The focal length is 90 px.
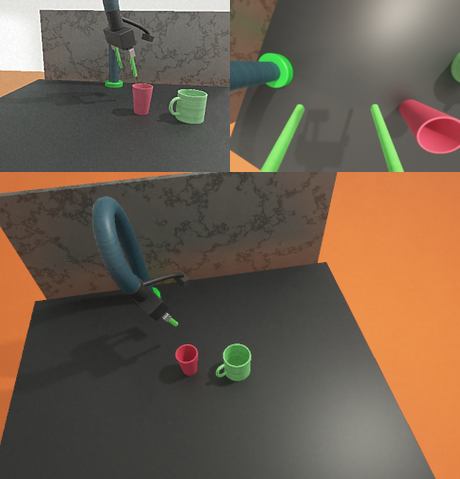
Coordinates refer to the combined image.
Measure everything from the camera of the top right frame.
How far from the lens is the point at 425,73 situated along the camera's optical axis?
0.203 metres

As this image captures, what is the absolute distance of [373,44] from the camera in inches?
8.02

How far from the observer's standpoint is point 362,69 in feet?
0.723

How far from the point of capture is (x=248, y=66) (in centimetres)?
16.6

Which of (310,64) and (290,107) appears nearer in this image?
(310,64)

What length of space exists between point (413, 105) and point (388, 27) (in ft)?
0.570

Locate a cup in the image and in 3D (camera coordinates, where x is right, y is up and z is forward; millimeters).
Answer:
[435, 130], at (174, -86, 173)

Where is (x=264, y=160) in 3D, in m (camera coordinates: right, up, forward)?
(-0.315, -0.294, 0.353)

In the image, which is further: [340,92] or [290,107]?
[290,107]

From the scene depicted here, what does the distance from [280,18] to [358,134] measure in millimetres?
368

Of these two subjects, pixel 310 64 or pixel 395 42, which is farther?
pixel 310 64

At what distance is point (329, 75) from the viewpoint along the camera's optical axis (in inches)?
9.26

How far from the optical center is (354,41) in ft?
0.681

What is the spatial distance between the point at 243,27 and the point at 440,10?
497 mm

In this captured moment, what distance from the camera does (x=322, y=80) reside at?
0.241m

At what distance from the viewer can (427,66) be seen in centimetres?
19.9

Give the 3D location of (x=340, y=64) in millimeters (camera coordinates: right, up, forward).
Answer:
(-12, 52, 225)

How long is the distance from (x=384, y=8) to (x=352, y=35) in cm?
8.1
